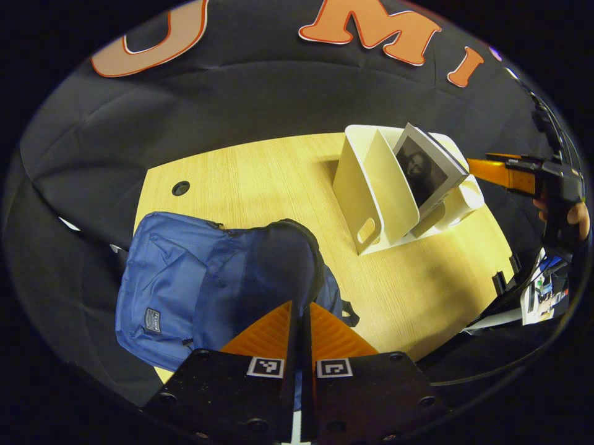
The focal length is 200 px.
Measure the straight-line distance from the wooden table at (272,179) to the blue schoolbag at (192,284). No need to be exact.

Approx. 0.37 m

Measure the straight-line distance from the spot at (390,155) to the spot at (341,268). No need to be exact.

Approx. 0.30 m

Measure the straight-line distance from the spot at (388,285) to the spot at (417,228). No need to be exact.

Approx. 0.18 m

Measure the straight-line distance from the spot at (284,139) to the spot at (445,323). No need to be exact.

Approx. 0.80 m

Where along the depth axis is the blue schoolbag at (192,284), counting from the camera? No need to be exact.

Approx. 0.27 m

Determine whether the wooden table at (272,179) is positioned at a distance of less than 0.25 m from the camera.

No

